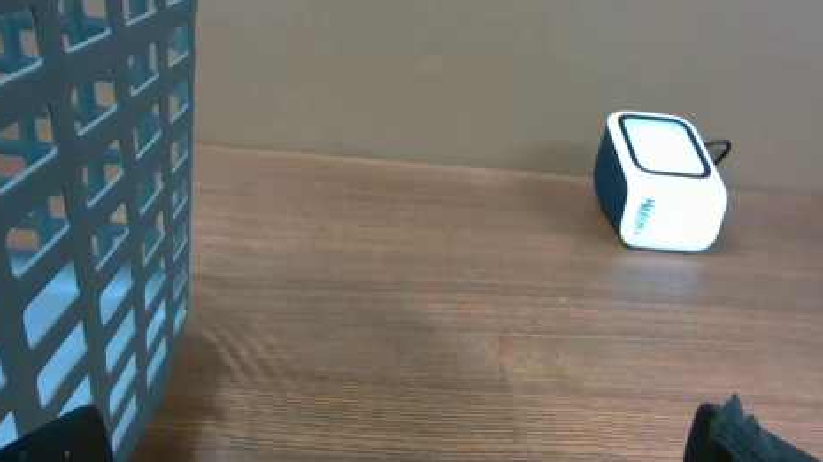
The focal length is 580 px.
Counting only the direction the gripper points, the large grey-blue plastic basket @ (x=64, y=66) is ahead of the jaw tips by 7.6 cm.
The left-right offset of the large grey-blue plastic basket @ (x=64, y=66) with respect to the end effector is 8.4 cm left.
